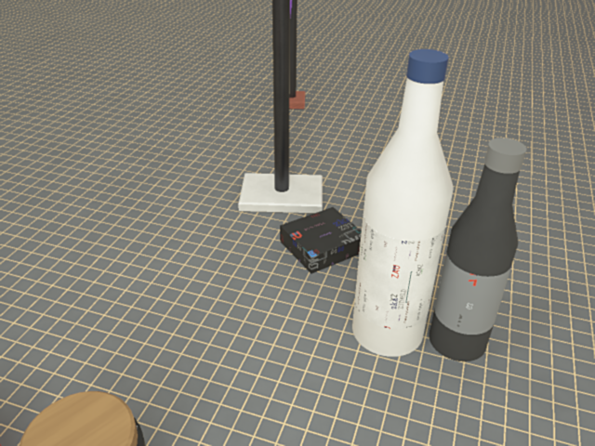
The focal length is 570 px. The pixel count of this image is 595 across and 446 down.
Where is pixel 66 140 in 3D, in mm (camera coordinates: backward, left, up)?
(-953, 387, 138)

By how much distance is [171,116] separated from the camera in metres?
1.033

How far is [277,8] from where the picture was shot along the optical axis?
2.158 feet

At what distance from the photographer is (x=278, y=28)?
2.200ft

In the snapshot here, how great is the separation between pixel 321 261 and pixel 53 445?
1.288 ft

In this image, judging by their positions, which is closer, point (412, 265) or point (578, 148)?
point (412, 265)

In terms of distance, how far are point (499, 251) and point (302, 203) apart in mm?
335

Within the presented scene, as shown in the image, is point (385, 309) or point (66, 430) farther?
point (385, 309)

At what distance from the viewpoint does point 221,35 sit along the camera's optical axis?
1408 millimetres

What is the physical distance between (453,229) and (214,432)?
0.934 feet

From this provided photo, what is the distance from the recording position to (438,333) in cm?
57.8

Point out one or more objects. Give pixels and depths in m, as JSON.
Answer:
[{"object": "box", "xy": [321, 239], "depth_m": 0.696}, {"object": "bottle", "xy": [479, 258], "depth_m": 0.502}]

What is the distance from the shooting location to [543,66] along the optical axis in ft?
4.147

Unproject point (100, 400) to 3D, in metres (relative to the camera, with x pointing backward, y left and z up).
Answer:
(-0.369, 0.128, -0.116)

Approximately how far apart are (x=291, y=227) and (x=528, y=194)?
0.371 metres

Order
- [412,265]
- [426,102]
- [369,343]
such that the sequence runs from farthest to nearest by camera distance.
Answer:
[369,343] > [412,265] > [426,102]

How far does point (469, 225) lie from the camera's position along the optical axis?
50.2 centimetres

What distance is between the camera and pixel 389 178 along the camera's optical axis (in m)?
0.478
